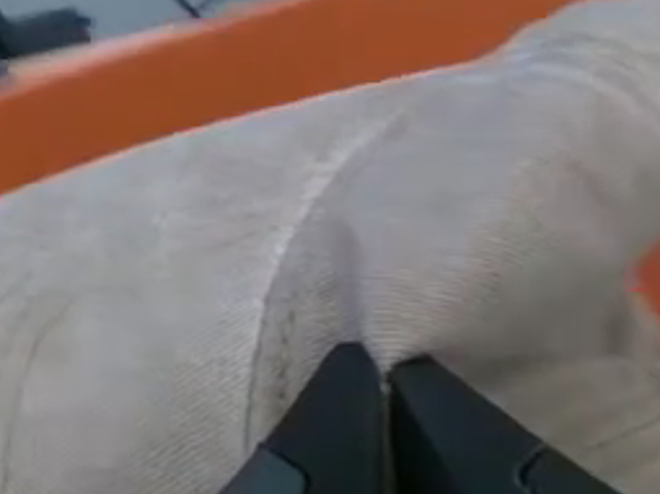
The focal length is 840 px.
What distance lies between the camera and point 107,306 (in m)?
0.128

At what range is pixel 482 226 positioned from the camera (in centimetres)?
11.3

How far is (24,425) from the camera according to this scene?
120 millimetres

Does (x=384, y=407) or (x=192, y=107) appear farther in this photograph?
(x=192, y=107)

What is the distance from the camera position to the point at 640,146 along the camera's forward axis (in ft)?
0.415

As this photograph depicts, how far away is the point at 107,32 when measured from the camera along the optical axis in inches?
51.52

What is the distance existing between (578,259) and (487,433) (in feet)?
0.159

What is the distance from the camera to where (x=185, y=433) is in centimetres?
11.4

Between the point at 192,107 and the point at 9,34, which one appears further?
the point at 9,34

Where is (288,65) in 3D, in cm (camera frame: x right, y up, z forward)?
(-1.4, 6.1, 28.4)

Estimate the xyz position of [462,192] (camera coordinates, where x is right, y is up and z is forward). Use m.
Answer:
(0.018, 0.008, 0.118)

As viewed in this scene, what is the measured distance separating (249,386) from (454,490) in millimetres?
50

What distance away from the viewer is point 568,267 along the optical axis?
11.8cm

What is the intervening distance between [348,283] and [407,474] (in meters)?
0.036

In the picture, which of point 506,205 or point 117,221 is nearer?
point 506,205

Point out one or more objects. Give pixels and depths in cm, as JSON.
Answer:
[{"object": "cap", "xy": [244, 262], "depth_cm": 12.5}]

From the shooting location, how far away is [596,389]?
0.397ft
